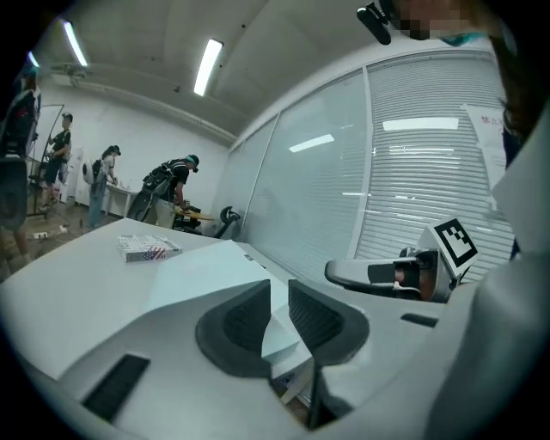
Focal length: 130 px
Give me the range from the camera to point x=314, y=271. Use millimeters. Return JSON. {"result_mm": 613}
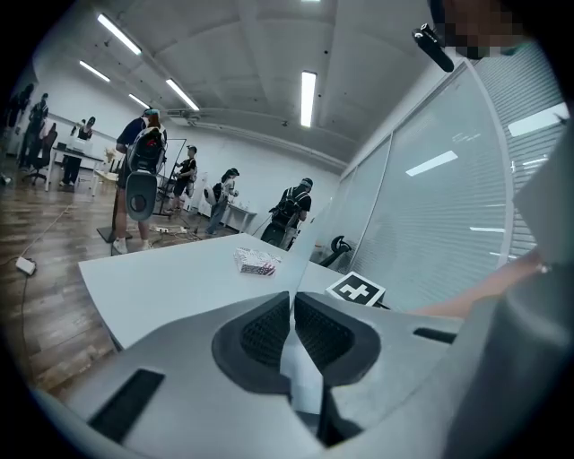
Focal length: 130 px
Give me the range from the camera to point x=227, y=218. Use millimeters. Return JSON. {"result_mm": 3738}
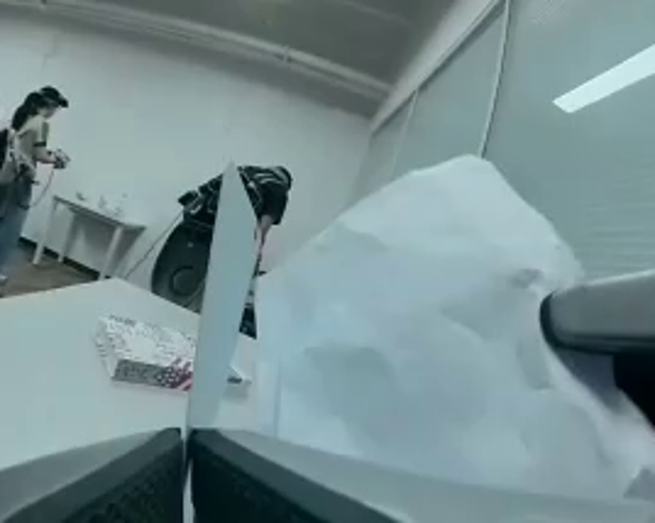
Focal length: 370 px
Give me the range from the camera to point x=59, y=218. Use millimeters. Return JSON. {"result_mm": 3145}
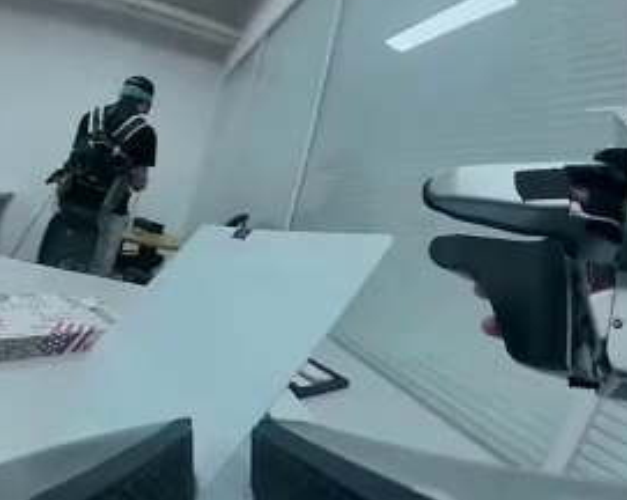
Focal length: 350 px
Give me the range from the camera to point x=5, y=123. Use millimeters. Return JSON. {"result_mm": 2354}
